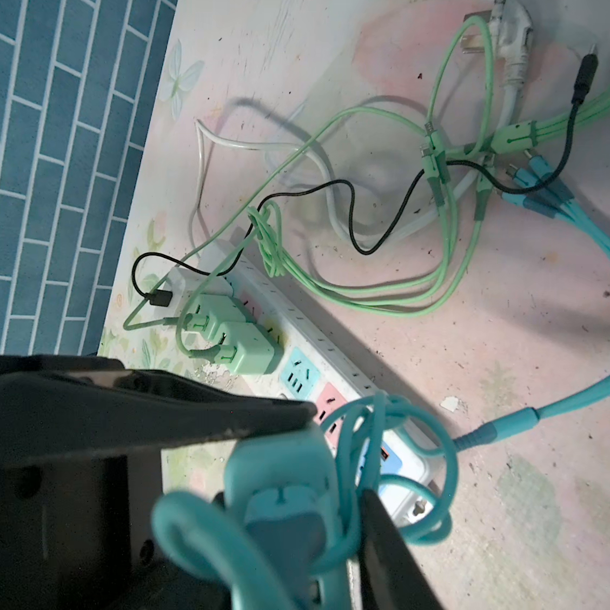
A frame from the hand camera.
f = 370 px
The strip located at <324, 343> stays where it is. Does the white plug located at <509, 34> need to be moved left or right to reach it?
left
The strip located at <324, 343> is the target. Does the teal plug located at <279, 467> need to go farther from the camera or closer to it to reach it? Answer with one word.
farther
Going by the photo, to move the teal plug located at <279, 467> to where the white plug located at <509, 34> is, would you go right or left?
right
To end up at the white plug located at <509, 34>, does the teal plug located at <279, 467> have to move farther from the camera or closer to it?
farther
